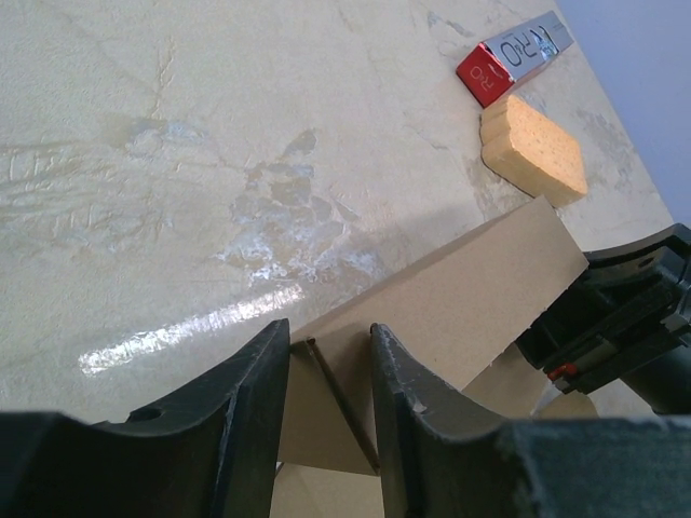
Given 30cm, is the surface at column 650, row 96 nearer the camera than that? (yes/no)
no
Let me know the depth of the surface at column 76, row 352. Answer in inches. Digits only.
7.0
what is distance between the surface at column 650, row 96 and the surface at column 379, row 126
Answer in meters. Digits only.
0.512
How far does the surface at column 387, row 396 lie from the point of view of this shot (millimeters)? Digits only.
84
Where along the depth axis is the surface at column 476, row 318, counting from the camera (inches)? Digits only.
7.0
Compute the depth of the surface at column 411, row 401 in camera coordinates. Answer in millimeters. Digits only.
80
